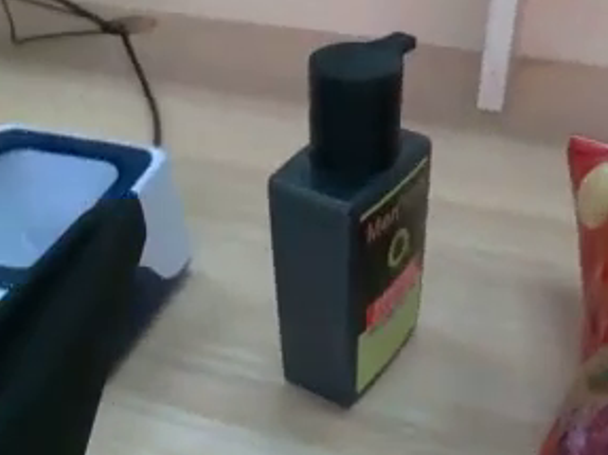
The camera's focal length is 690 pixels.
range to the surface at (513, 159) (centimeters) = 43.2
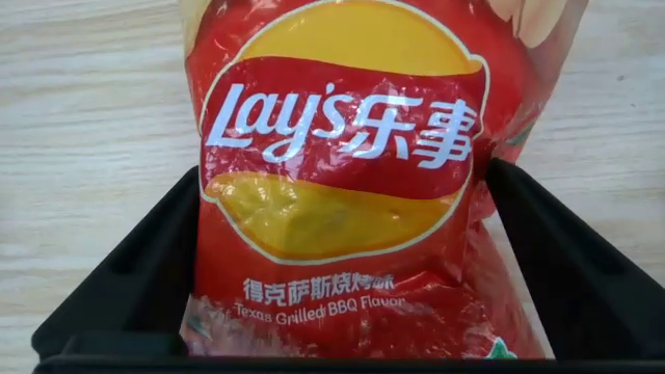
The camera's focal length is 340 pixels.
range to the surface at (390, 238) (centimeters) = 8.9
